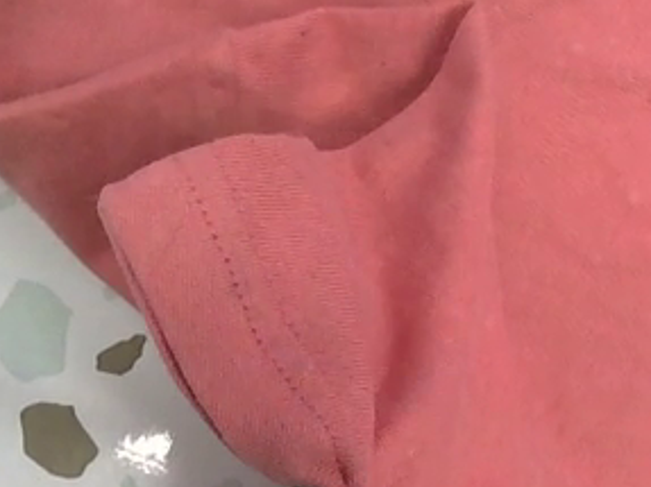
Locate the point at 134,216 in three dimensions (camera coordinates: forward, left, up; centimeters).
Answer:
(15.7, 3.3, 0.4)

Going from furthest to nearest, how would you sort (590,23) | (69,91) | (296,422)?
(590,23), (69,91), (296,422)

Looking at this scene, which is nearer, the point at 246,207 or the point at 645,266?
the point at 246,207

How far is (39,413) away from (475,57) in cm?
13.8

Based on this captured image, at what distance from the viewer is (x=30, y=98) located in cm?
20.3

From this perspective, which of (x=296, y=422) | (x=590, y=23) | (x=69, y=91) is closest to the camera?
(x=296, y=422)

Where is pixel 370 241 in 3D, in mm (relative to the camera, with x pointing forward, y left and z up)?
(215, -11, 0)

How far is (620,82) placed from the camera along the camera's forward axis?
245mm

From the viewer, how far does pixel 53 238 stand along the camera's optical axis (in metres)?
0.212

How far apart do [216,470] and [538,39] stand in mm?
141

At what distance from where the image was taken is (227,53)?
0.212 meters

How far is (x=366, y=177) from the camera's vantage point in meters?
0.218

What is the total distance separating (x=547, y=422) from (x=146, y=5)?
0.502 ft

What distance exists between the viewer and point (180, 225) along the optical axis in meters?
0.157

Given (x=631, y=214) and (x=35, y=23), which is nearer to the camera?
(x=35, y=23)

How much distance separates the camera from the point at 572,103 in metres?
0.242

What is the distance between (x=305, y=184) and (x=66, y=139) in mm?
62

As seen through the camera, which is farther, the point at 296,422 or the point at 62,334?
the point at 62,334

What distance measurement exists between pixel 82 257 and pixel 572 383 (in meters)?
0.139

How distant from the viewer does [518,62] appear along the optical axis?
23.7cm

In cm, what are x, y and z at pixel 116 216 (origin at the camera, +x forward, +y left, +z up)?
(15.7, 3.6, 0.4)

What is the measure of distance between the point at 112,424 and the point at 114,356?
0.057 ft

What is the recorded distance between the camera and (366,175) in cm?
21.8
